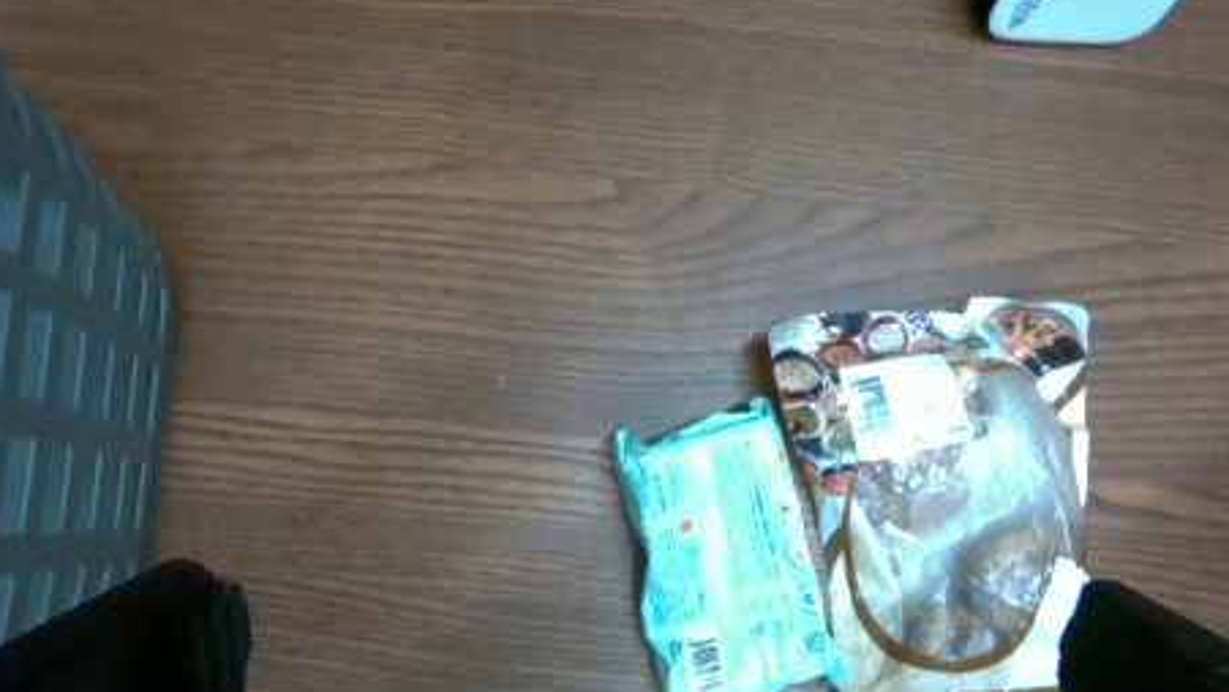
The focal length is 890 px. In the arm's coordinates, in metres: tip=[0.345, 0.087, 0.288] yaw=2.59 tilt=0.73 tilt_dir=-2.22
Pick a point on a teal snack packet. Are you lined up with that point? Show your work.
Teal snack packet: pixel (734, 622)
Going straight down, the gripper lands at: (581, 565)
Offset right in the image ≈ 0.062 m
Offset up in the image ≈ -0.021 m
Image right, in the arm's axes = (cos(yaw), sin(yaw)) = (cos(2.59), sin(2.59)) = (-0.852, 0.524)
Image up, in the arm's axes = (-sin(yaw), cos(yaw)) = (-0.524, -0.852)
Move = offset right × image right + offset up × image up = 0.062 × (-0.852, 0.524) + (-0.021) × (-0.524, -0.852) = (-0.042, 0.050) m
Goal = tip + move = (0.345, 0.087) + (-0.042, 0.050) = (0.303, 0.137) m
Distance to move = √((-0.042)² + 0.050²) = 0.065 m
Lined up (within 0.02 m)? 0.065 ≥ 0.02, so no
